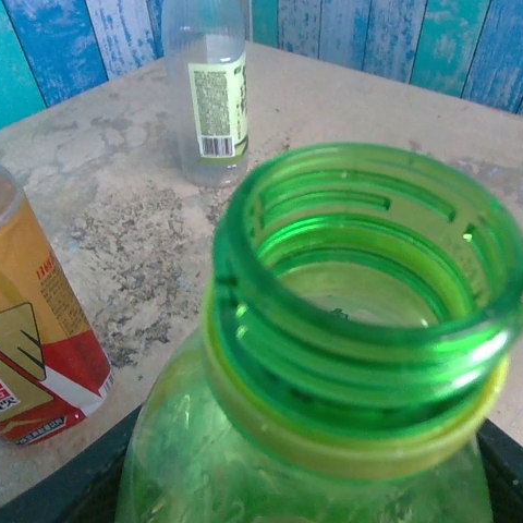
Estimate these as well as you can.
width of the green label less than 8 cm?
Answer:
Yes.
What displacement of the bottle located at (203, 29), in camera-frame left/right, up/down and forward/back, would make it coincide with the green label located at (219, 93)? Answer in centimeters. Use signs: + is right and down and forward.
Answer:
+0.6, +3.4, +3.0
